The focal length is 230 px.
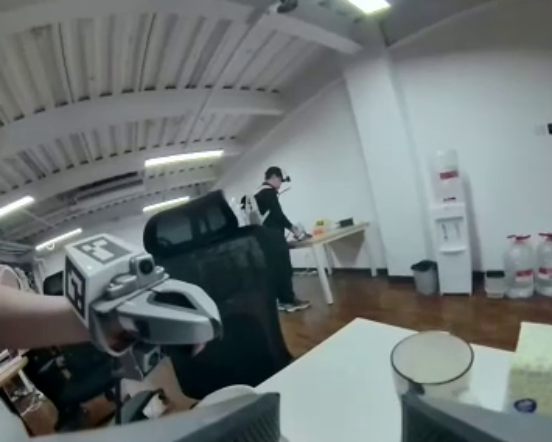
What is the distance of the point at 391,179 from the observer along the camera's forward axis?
2396 millimetres

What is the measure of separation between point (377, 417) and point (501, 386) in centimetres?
16.3

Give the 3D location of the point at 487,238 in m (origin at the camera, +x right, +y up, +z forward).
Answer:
(1.966, -0.058, 1.658)

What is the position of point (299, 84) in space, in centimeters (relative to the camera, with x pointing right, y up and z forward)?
(26.5, 206.9, 350.5)

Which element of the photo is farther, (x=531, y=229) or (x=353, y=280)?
(x=353, y=280)

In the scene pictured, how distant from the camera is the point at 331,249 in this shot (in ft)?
12.01

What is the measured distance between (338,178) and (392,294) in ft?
5.84

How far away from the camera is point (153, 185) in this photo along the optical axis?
220.30 inches

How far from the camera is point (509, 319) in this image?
41.38 inches

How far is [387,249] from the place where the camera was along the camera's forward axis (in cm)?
254.6

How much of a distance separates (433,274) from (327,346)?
2.04m

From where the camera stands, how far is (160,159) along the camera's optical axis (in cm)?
400.7

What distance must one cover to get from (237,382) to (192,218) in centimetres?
58.8

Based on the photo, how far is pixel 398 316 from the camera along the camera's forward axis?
1722mm

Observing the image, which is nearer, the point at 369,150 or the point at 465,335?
the point at 465,335

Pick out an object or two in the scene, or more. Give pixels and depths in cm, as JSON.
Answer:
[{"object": "back cup", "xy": [433, 360], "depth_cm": 15.9}]

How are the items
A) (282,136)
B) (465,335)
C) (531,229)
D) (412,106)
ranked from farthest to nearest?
(282,136), (412,106), (531,229), (465,335)

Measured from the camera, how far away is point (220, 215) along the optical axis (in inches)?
32.27
